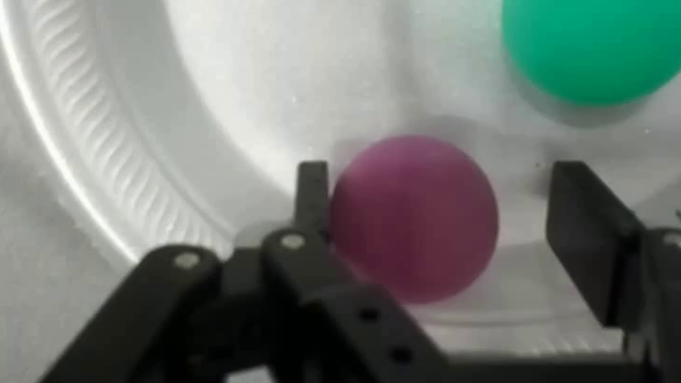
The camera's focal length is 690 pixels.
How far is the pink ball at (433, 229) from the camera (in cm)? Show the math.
True size ~ 4.1 cm
Opposite edges: (349, 163), (484, 269)
Apparent size = sqrt((484 - 349)**2 + (269 - 163)**2) = 172 px
Distance from the camera = focal length * true size / apparent size = 690 * 4.1 / 172 = 16.4 cm
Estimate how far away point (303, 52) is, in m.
0.178
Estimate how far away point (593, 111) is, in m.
0.175
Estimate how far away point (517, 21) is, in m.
0.146
